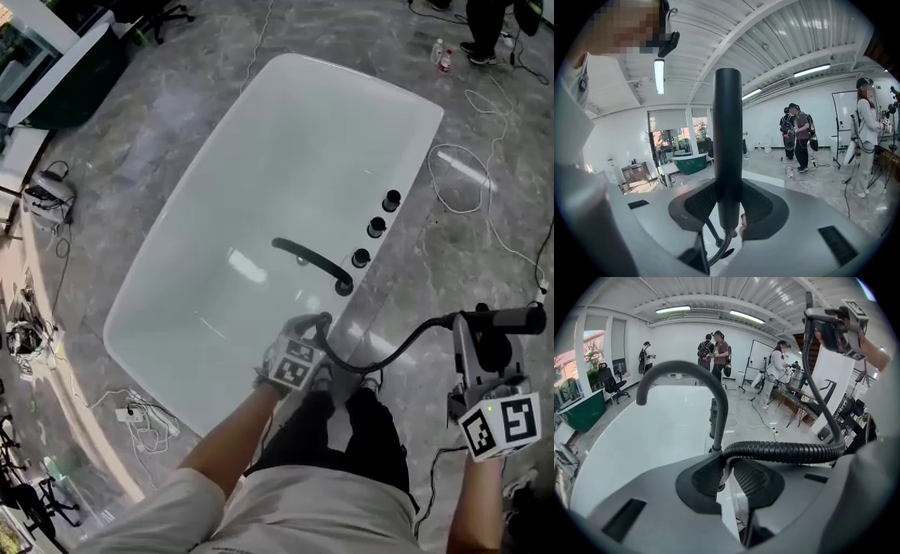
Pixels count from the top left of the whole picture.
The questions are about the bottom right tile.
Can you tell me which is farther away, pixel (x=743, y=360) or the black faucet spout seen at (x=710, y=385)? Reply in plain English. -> Pixel (x=743, y=360) is the more distant one.
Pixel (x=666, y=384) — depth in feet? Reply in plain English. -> Roughly 8.0 ft.
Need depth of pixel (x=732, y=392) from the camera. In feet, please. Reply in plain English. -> I'd say 8.1 ft.
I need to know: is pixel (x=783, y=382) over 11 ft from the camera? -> no
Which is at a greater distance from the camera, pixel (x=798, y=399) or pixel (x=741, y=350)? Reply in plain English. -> Pixel (x=741, y=350), by depth.
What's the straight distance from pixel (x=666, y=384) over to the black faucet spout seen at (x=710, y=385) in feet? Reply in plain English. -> Around 10.7 ft.
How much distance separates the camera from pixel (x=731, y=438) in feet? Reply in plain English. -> About 3.5 ft from the camera.
